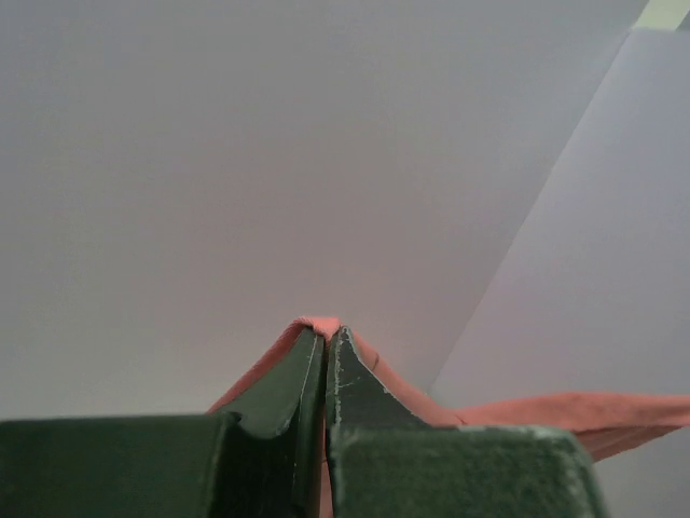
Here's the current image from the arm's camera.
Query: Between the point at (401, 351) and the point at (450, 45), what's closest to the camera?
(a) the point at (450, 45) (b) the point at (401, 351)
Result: (a) the point at (450, 45)
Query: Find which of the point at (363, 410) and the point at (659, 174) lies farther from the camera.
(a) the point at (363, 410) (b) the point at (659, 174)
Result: (b) the point at (659, 174)
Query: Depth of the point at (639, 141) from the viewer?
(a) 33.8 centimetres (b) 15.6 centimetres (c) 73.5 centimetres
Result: (c) 73.5 centimetres
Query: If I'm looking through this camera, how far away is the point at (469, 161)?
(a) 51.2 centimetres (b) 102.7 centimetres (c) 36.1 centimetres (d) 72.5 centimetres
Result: (d) 72.5 centimetres
